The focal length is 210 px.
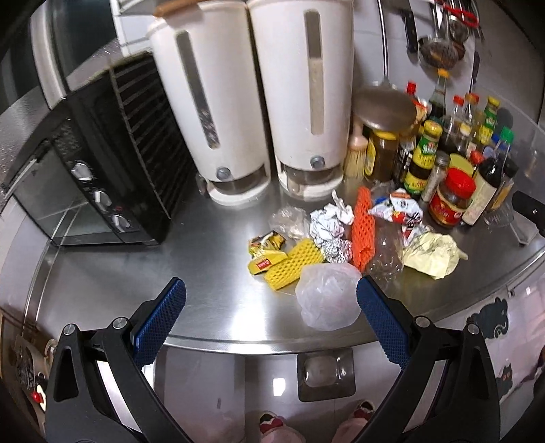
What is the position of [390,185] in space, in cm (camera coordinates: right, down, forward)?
(22.7, -6.7, 35.6)

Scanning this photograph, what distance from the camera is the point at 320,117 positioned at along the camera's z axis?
0.297m

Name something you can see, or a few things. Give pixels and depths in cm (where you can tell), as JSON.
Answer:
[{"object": "yellow wrapper", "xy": [266, 250], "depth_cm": 30.5}, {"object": "black toaster oven", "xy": [98, 170], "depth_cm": 23.9}, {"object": "orange foam net", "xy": [363, 228]}, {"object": "clear plastic bag", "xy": [327, 300]}, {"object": "crushed clear bottle", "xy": [385, 252]}, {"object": "yellow foam net", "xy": [293, 262]}]

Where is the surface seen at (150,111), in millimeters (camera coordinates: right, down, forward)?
(-235, -209, 313)

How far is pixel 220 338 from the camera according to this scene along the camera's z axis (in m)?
0.274

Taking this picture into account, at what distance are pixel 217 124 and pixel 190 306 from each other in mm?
300

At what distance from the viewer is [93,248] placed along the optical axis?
0.417 m

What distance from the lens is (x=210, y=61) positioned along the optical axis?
21.8 cm

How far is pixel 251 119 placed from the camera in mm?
332

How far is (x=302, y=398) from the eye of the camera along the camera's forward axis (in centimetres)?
50.3

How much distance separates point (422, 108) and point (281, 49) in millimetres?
288

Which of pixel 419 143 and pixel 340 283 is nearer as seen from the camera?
pixel 340 283

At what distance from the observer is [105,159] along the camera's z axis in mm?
243

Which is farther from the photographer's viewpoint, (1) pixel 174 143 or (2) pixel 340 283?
(1) pixel 174 143

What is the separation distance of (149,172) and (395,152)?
49.8 centimetres

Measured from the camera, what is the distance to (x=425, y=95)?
37.9 cm

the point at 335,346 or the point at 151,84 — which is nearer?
the point at 335,346

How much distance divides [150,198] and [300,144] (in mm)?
306
